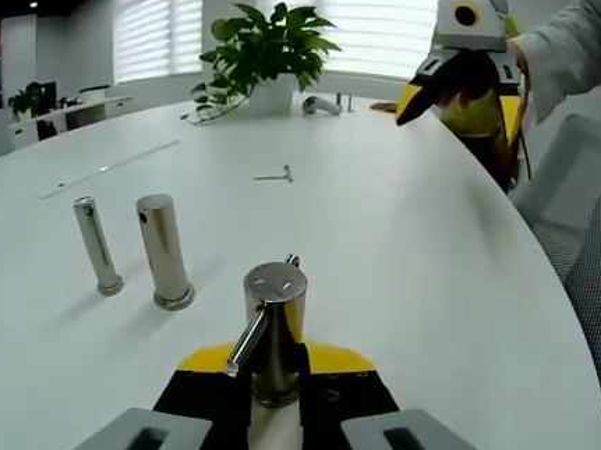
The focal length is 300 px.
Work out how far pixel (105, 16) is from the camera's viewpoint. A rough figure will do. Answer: Estimated at 268 cm.
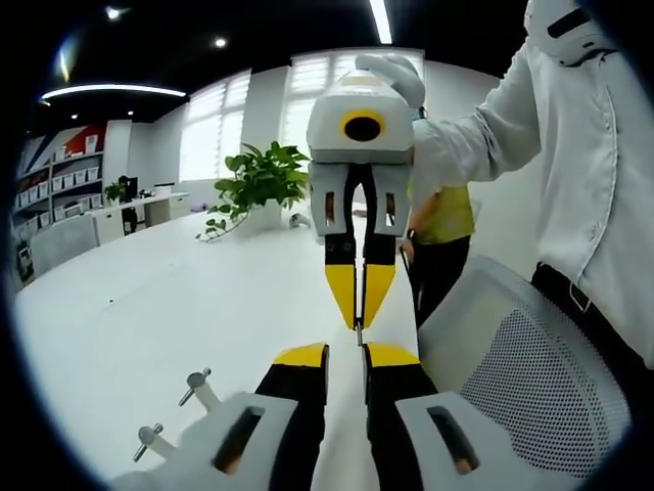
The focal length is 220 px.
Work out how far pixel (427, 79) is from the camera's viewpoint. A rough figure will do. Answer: Estimated at 175 cm.
